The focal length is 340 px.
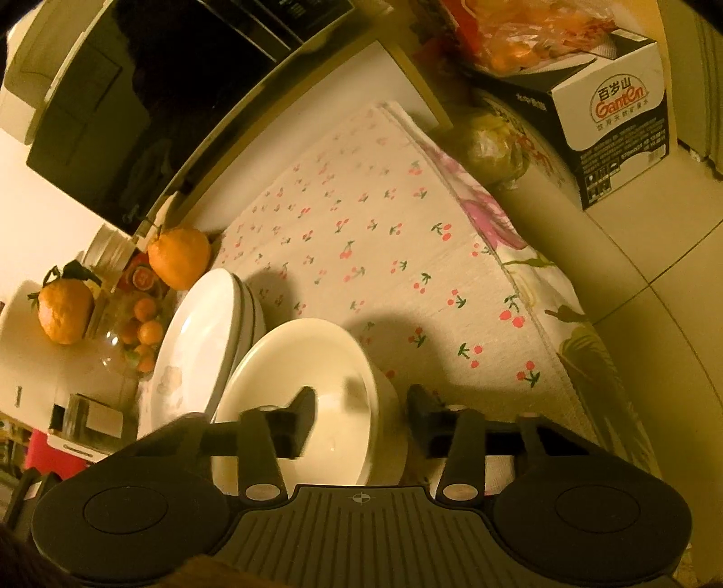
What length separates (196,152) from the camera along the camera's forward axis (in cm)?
34.2

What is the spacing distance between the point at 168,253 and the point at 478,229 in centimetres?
38.0

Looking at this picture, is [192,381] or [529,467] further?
[192,381]

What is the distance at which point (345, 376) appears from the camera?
15.1 centimetres

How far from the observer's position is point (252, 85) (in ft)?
0.97

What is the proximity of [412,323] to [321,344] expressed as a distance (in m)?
0.06

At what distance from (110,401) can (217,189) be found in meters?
0.36

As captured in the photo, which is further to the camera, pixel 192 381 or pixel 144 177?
pixel 144 177

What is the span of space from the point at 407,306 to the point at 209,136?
0.33 m

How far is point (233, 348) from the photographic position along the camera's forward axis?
21.0 centimetres

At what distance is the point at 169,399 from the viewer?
0.29 m

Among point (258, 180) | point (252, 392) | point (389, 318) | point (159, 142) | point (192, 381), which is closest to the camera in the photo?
point (252, 392)

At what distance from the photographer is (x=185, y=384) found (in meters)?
0.29

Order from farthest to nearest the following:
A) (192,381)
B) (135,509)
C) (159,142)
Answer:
(159,142)
(192,381)
(135,509)

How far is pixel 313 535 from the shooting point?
47mm

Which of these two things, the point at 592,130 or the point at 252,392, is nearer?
the point at 252,392

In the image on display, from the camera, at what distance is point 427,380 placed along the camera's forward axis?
164mm

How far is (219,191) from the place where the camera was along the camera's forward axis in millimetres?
432

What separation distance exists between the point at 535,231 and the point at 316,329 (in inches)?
18.87

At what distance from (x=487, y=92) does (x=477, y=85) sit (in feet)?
0.08

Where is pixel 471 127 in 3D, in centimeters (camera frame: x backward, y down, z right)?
(-50.3, -32.2, 18.9)

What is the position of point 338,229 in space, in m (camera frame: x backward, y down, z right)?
(-0.275, -0.069, -0.020)

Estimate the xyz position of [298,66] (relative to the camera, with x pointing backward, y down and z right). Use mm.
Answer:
(-335, -309, -81)
